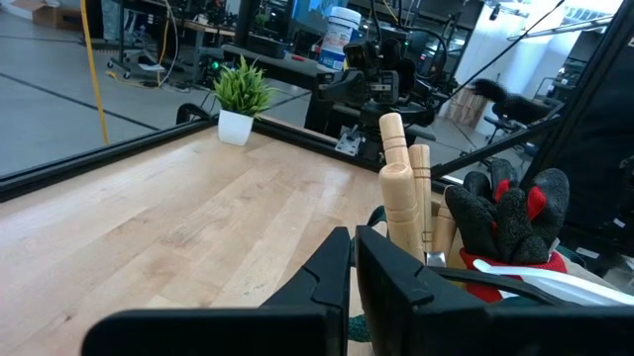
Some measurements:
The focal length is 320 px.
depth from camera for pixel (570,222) 75.2cm
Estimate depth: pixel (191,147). 59.2cm
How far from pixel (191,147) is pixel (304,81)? 59.0cm
